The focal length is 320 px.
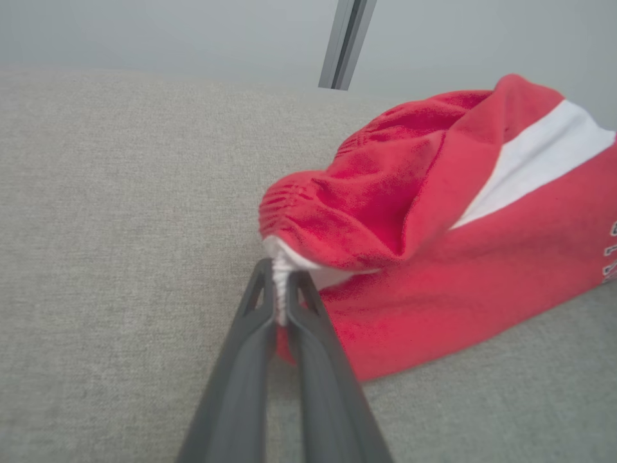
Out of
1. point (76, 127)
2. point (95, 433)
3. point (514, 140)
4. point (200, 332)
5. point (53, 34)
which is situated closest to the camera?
point (95, 433)

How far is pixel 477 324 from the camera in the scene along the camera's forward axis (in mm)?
146

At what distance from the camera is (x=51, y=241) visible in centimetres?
13.7

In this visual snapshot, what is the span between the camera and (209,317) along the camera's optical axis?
131mm

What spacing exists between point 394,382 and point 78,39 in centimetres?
67.6

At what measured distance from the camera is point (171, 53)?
549 millimetres

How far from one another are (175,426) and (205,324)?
0.039m

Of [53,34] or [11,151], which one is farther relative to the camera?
[53,34]

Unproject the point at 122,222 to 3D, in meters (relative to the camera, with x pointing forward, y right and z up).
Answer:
(0.153, -0.094, 0.004)

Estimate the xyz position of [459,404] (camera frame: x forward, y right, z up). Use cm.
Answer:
(13.5, 6.5, -7.4)

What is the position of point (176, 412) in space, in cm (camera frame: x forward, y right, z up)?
(10.6, -4.7, -6.5)

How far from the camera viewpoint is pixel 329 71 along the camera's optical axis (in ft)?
2.123

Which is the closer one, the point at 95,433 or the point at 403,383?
the point at 95,433

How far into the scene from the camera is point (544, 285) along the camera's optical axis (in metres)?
0.165

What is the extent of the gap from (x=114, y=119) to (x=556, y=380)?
12.09 inches

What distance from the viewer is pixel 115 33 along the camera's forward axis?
1.666 ft

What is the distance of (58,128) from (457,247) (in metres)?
0.246

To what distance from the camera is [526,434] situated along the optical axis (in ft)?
0.440

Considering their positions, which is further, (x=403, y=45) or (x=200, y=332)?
(x=403, y=45)

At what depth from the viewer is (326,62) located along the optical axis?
24.96 inches

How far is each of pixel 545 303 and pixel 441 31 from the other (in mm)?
647

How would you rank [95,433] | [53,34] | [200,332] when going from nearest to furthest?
[95,433] → [200,332] → [53,34]

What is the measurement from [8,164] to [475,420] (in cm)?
27.0
